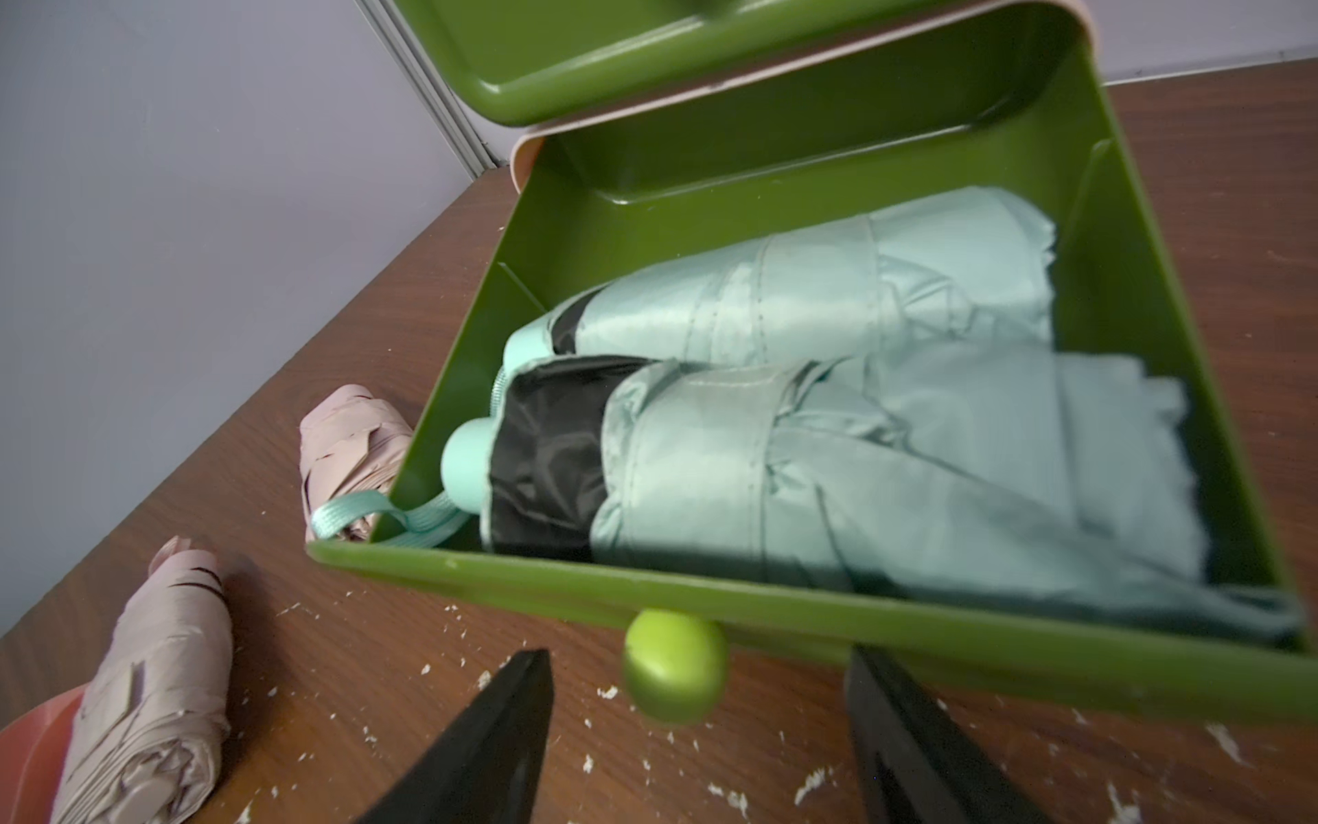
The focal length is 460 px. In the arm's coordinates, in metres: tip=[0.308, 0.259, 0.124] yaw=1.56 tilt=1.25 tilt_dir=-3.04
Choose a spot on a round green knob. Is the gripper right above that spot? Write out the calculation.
Round green knob: at (675, 650)
Going straight down, the gripper lands at: (673, 678)
Error right in the picture ≈ 0.001 m
Error up in the picture ≈ 0.005 m
Picture right, in the arm's axes = (cos(yaw), sin(yaw)) = (cos(1.56), sin(1.56)) = (0.011, 1.000)
Picture up, in the arm's axes = (-sin(yaw), cos(yaw)) = (-1.000, 0.011)
Move = error right × picture right + error up × picture up = 0.001 × (0.011, 1.000) + 0.005 × (-1.000, 0.011) = (-0.005, 0.001) m
Target = tip + move = (0.308, 0.259) + (-0.005, 0.001) = (0.303, 0.260) m
Distance to move = √((-0.005)² + 0.001²) = 0.005 m
Lined up (within 0.02 m)? 0.005 < 0.02, so yes
